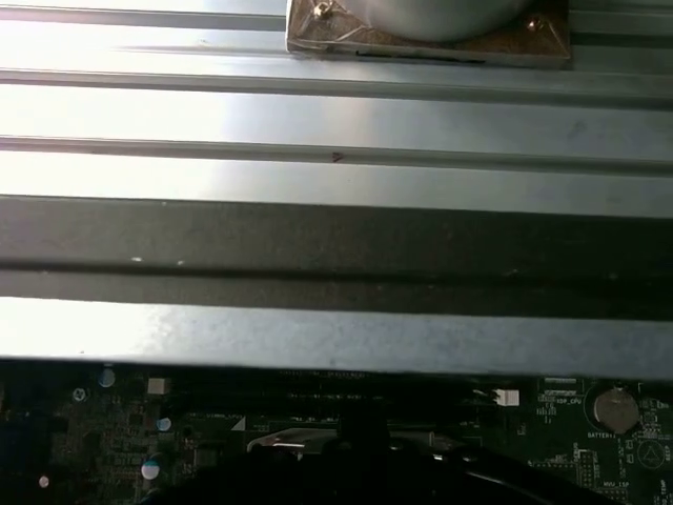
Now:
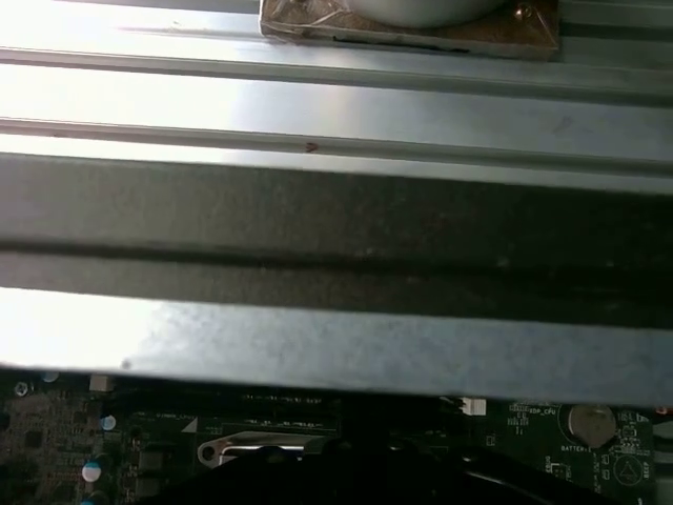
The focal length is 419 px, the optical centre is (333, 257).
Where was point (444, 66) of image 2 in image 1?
[461, 77]
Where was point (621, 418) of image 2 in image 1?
[643, 405]
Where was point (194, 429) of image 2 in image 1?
[242, 428]
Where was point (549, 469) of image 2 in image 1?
[577, 455]
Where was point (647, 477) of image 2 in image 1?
[668, 459]
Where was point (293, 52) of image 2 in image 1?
[318, 66]
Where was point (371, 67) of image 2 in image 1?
[392, 80]
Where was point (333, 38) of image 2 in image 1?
[356, 53]
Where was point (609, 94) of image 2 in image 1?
[618, 98]
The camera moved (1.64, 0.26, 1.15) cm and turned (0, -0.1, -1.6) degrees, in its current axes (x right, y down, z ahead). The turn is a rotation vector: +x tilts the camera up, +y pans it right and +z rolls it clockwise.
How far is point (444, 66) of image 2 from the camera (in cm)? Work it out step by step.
In image 1: (461, 77)
Lens distortion: small
With the camera's turn undone = (461, 77) rotated by (0, 0.1, 1.6) degrees = (467, 81)
Shift in x = 467 − 444 = 23 px
Pixels from centre = 467 − 333 = 134 px
Depth = (focal length × move right − pixels from centre × move ahead) ÷ shift = (419 × 1.64 − 134 × 1.15) ÷ 23 = (687.16 − 154.1) ÷ 23 = 533.06 ÷ 23 = 23.2 cm
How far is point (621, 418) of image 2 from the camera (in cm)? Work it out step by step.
In image 1: (643, 405)
Lens distortion: small
With the camera's turn undone = (643, 405) rotated by (0, 0.1, 1.6) degrees = (640, 414)
Shift in x = 640 − 621 = 19 px
Pixels from centre = 640 − 333 = 307 px
Depth = (focal length × move right − pixels from centre × move ahead) ÷ shift = (419 × 1.64 − 307 × 1.15) ÷ 19 = (687.16 − 353.05) ÷ 19 = 334.11 ÷ 19 = 17.6 cm
